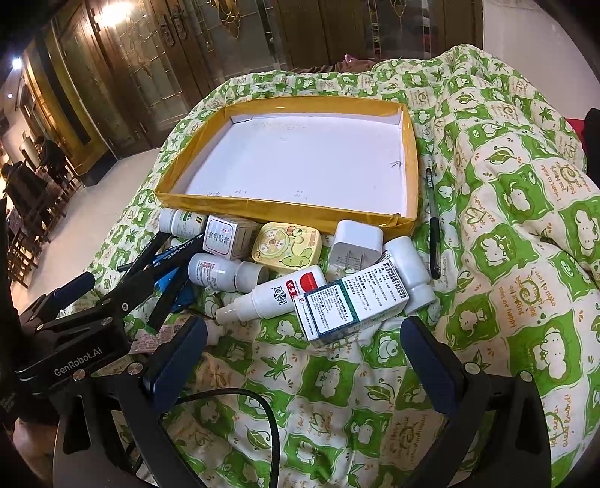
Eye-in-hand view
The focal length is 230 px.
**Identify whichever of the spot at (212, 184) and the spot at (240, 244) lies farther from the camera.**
the spot at (212, 184)

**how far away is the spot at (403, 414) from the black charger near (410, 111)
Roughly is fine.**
not visible

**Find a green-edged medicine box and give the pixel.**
(349, 300)

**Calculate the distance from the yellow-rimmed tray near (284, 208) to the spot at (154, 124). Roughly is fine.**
approx. 2.03 m

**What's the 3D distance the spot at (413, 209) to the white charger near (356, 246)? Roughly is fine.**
approx. 0.07 m

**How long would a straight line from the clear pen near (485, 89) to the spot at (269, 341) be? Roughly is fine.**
clear pen not visible

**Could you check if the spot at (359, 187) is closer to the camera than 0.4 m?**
yes

